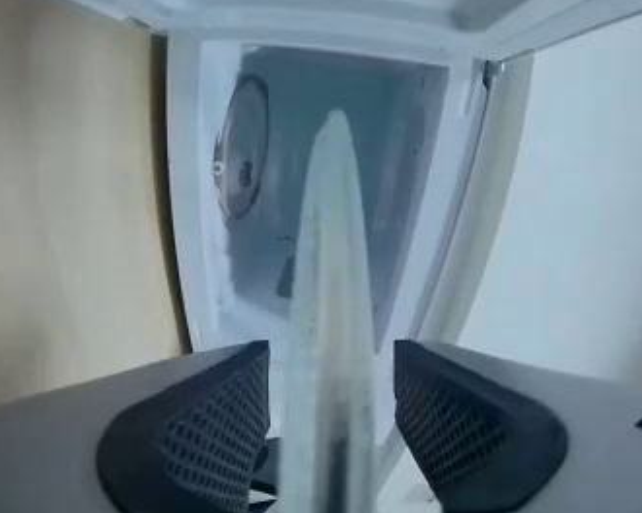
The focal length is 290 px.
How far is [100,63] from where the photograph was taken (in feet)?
0.445

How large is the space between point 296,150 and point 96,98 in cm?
33.1

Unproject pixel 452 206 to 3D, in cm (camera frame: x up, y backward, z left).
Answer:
(3.6, -21.3, -10.2)

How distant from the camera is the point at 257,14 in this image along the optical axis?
12.6cm

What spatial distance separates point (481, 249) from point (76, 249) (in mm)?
309

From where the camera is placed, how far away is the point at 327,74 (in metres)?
0.376

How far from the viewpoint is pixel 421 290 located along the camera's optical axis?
10.13 inches

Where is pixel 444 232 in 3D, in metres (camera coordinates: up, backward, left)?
(0.018, -0.225, -0.099)

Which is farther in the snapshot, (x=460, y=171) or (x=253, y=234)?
(x=253, y=234)

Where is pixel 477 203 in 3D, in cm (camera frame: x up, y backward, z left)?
(3.9, -20.9, -12.2)

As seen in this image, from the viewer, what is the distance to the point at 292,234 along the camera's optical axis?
518 millimetres

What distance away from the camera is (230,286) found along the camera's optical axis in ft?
1.189

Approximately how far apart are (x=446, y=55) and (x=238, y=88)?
0.691 feet

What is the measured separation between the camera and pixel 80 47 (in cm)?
11.6

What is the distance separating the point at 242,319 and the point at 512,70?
0.353 metres

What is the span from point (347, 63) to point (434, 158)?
0.264 meters

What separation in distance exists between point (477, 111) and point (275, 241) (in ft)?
1.254

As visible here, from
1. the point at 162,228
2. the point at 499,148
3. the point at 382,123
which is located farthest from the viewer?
the point at 382,123

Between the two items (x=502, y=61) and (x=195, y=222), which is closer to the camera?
(x=502, y=61)

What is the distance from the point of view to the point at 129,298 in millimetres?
237

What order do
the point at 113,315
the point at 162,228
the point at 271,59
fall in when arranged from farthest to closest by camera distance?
the point at 271,59 > the point at 162,228 > the point at 113,315

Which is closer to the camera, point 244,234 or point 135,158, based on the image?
point 135,158

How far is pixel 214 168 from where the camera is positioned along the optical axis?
0.260 metres
